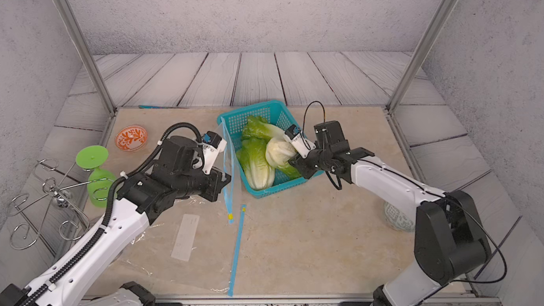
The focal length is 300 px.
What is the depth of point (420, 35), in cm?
102.8
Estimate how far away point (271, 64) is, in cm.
111.9
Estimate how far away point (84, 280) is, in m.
0.428
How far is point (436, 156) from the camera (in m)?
1.022
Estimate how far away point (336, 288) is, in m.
0.801
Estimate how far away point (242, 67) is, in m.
1.137
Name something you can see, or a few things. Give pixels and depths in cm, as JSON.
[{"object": "orange patterned bowl", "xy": [129, 138], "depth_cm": 110.0}, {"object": "metal wire cup rack", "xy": [57, 189], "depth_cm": 64.7}]
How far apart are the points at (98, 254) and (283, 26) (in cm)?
86.1
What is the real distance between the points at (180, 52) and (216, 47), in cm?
13.6
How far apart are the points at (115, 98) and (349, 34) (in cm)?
94.2
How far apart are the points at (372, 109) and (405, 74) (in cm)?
18.2
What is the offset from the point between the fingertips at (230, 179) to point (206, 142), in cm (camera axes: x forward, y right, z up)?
-8.3, -5.2, 9.5
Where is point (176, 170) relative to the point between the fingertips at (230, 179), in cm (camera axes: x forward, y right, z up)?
-16.8, -10.2, 4.4
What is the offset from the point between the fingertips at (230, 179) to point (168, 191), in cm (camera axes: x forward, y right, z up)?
-19.8, -11.0, 1.1
